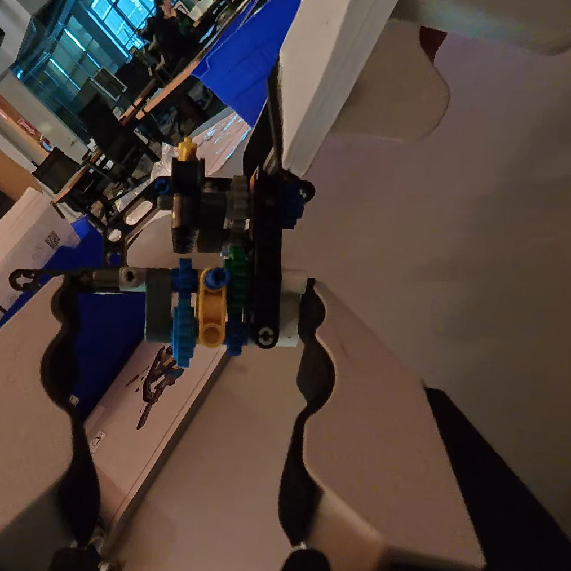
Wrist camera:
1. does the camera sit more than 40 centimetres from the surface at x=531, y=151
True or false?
false
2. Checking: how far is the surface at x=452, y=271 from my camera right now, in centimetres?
21.3 centimetres
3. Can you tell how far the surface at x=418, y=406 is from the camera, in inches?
3.5 inches
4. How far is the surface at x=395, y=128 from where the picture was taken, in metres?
0.177 metres
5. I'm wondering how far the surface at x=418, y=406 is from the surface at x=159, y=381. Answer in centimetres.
24.1 centimetres
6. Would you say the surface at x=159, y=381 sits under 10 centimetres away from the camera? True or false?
false
